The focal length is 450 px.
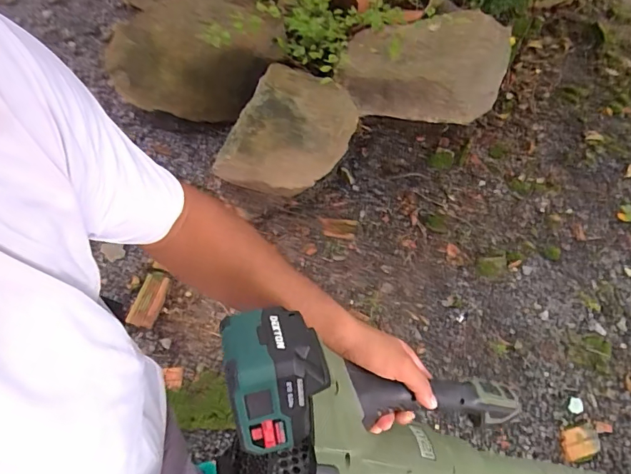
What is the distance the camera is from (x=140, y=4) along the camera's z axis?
7.156 feet

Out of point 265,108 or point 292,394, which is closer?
point 292,394

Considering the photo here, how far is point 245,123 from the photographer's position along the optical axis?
4.702 feet

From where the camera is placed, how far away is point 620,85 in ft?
7.52

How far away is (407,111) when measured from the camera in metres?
1.93

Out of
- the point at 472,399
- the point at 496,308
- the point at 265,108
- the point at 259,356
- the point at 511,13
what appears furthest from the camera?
the point at 511,13

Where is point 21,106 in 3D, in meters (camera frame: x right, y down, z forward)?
(-0.165, -0.073, 0.253)

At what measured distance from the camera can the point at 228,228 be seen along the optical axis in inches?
18.72

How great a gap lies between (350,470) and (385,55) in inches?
67.00

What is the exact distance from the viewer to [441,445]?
61.4cm

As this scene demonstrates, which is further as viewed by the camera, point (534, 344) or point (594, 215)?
point (594, 215)

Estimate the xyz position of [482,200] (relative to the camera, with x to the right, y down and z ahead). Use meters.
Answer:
(0.679, -0.146, 1.828)

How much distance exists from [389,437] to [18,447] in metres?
0.39

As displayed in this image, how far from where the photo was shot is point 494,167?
190.4 cm

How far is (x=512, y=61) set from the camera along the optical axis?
2.33 m

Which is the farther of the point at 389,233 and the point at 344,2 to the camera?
the point at 344,2

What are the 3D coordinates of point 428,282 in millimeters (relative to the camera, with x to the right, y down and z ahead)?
(410, 164, 1633)

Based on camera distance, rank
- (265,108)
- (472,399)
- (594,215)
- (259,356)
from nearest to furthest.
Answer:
(259,356)
(472,399)
(265,108)
(594,215)

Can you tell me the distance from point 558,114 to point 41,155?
2294 millimetres

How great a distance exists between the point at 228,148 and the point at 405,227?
0.73 m

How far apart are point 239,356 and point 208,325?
119.7 cm

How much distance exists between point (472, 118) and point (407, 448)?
1.67 m

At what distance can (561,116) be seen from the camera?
207.7cm
